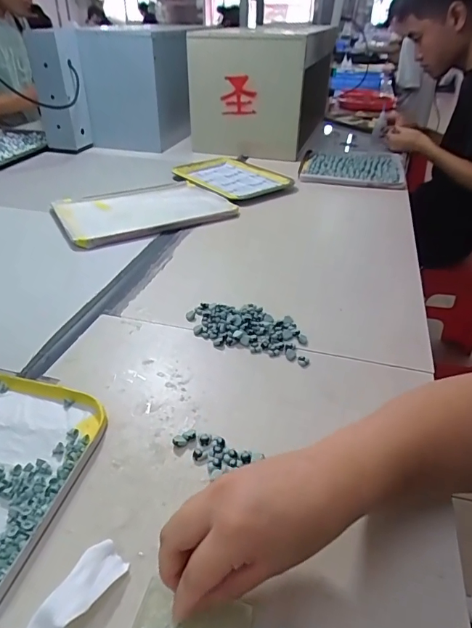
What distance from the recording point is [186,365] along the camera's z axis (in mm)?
471

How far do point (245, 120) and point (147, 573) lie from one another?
1107mm

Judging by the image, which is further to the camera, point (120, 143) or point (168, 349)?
point (120, 143)

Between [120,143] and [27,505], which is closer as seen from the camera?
[27,505]

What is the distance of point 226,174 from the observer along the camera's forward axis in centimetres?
102.8

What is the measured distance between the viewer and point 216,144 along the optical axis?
125.7 centimetres

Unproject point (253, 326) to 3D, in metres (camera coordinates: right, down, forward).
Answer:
(0.021, 0.015, 0.520)

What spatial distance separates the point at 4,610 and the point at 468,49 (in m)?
1.43

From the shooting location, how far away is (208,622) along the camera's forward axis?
0.27 metres

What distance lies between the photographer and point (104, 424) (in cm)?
39.4

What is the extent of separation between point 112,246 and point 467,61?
110.0 centimetres

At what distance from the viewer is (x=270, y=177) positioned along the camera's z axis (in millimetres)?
1006

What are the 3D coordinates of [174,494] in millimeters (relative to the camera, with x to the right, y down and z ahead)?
(-49, 144, 345)

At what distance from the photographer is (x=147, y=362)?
0.48 metres

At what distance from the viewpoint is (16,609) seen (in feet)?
0.90

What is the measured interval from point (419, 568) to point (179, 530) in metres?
0.18

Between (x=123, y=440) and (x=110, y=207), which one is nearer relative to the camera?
(x=123, y=440)

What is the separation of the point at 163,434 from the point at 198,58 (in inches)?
40.09

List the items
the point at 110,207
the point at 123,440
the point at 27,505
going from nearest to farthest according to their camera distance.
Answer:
1. the point at 27,505
2. the point at 123,440
3. the point at 110,207

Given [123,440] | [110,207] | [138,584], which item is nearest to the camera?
[138,584]

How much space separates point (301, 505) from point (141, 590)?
5.24 inches

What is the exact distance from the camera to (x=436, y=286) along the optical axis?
1283 mm

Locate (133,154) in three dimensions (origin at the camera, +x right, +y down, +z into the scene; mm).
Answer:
(-280, -434, 1175)
